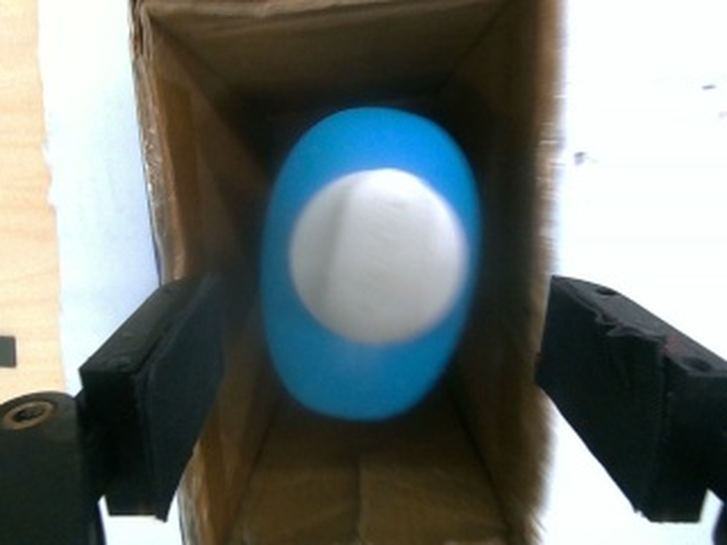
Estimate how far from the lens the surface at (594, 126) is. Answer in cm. 28.0 centimeters
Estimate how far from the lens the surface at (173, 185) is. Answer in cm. 12.1 centimeters
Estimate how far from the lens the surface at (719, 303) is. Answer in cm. 29.4 centimeters
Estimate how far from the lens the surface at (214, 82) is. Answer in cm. 16.3 centimeters
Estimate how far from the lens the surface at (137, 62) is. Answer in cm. 11.1 centimeters
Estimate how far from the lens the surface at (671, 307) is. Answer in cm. 29.4 centimeters
